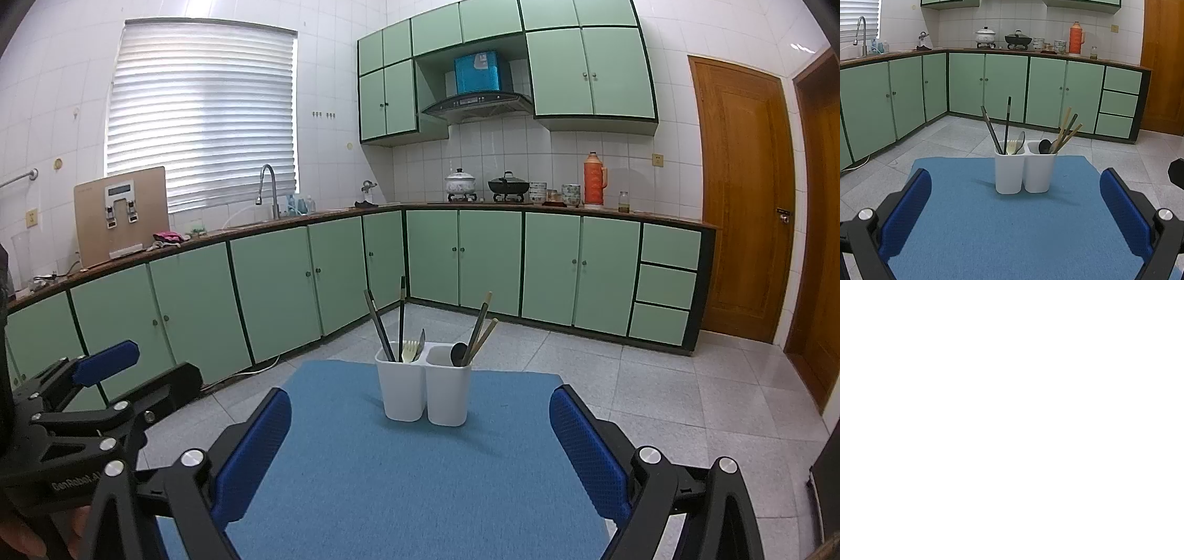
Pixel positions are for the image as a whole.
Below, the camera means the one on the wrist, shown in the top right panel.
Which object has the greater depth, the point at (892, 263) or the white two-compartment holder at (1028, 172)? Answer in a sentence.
In terms of distance to the camera, between the point at (892, 263) and the white two-compartment holder at (1028, 172) the larger belongs to the white two-compartment holder at (1028, 172).

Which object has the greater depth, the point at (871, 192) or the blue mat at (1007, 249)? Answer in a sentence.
In terms of distance to the camera, between the point at (871, 192) and the blue mat at (1007, 249) the larger belongs to the point at (871, 192).

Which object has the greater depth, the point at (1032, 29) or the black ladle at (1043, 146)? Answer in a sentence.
In terms of distance to the camera, between the point at (1032, 29) and the black ladle at (1043, 146) the larger belongs to the point at (1032, 29).

